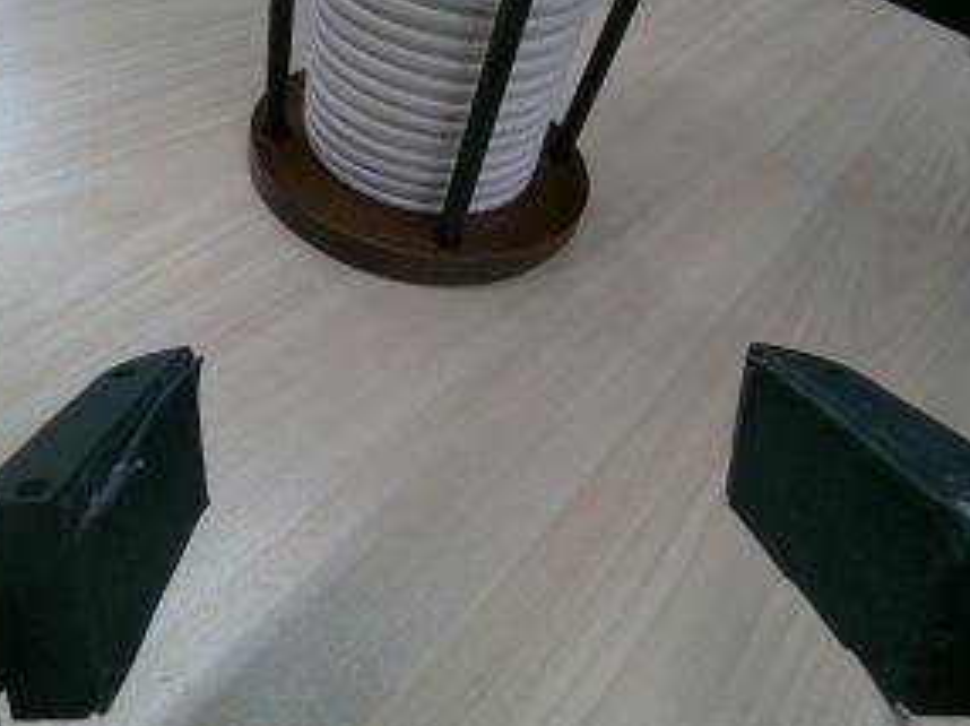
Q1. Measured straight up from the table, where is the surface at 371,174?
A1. Roughly 19 mm.

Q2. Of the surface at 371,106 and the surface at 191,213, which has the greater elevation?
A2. The surface at 371,106.

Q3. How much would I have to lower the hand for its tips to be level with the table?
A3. Roughly 52 mm.

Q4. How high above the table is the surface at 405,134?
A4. Roughly 34 mm.

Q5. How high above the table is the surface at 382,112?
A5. Roughly 38 mm.

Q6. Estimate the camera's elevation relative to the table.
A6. Roughly 138 mm.

